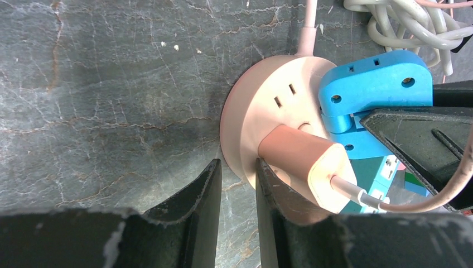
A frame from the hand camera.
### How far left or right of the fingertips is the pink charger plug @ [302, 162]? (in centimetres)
right 3.2 cm

